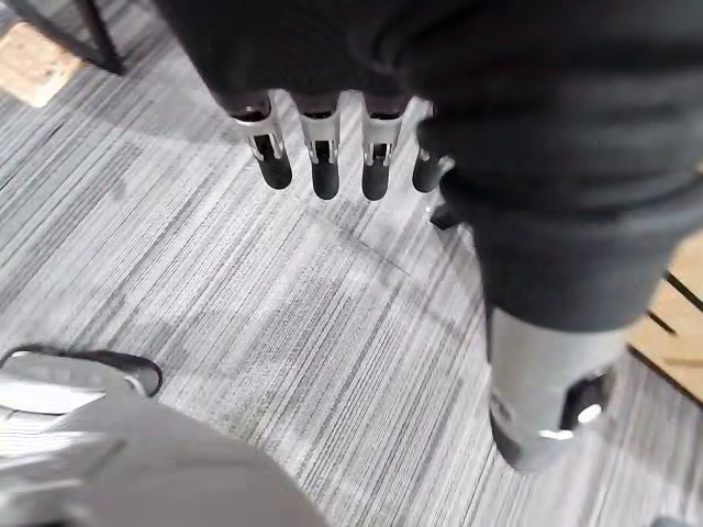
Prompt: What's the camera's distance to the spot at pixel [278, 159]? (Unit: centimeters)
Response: Looks like 15.4cm.

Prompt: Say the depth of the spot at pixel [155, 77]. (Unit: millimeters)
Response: Roughly 584mm.

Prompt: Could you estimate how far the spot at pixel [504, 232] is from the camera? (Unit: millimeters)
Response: The spot at pixel [504, 232] sits about 59mm away.

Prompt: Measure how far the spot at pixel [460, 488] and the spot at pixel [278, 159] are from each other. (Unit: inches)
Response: The distance is about 29.1in.

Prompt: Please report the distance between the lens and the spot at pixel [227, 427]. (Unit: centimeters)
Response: About 55.4cm from the camera.

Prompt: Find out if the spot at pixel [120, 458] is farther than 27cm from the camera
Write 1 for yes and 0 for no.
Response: 0

